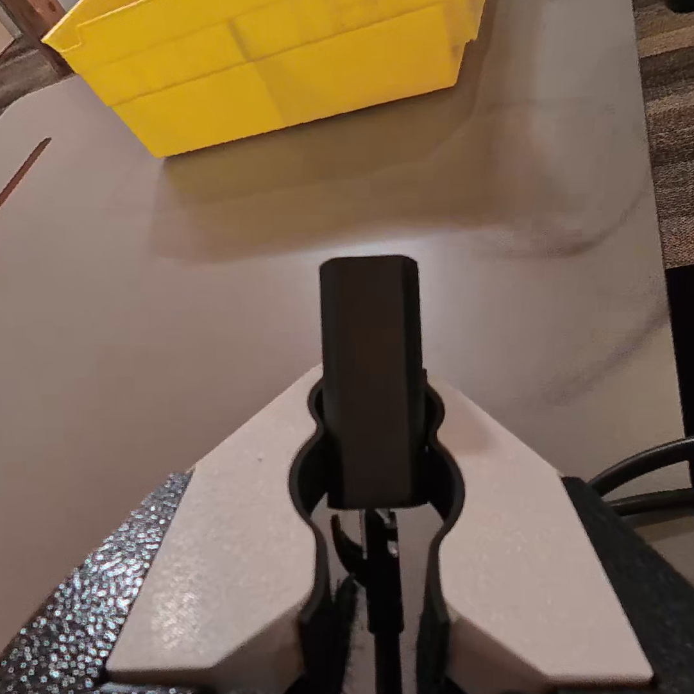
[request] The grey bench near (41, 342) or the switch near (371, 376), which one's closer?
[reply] the switch
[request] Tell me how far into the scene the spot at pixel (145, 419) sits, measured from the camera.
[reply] 28.9 centimetres
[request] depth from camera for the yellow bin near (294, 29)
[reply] 36.6 centimetres
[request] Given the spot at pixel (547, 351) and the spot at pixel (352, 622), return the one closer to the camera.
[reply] the spot at pixel (352, 622)
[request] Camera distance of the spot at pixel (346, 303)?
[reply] 10.7 centimetres
